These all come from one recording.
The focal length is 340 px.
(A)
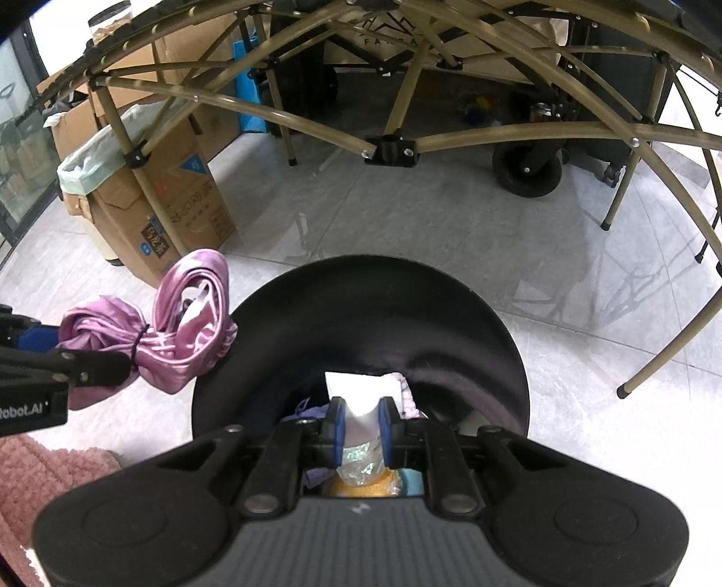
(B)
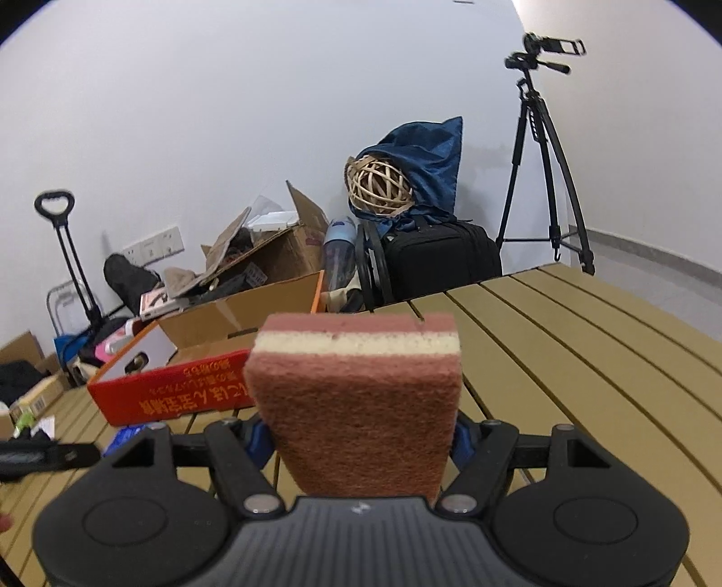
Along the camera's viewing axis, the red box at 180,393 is 13.3 inches out.
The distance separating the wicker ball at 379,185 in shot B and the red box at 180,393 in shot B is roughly 29.4 inches.
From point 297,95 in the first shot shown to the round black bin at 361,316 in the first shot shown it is 29.6 inches.
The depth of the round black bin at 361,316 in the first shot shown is 12.0 inches.
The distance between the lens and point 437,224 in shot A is 26.3 inches.
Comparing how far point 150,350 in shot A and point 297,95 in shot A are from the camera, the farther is point 297,95 in shot A.
